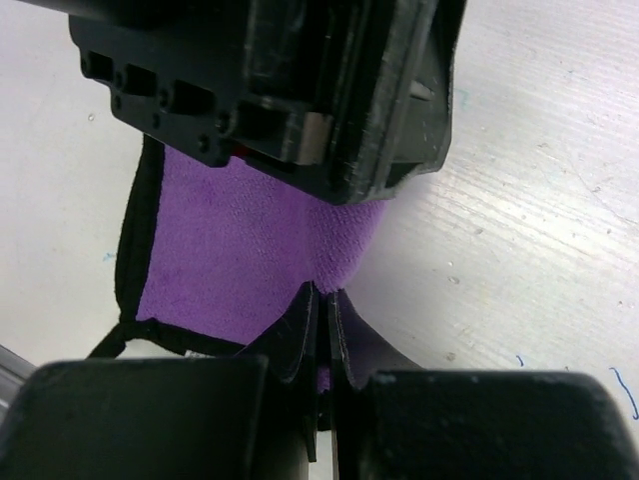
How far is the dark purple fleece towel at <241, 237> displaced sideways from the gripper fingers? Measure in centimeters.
left by 3.9

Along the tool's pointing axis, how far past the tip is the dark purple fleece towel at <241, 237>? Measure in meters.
0.038

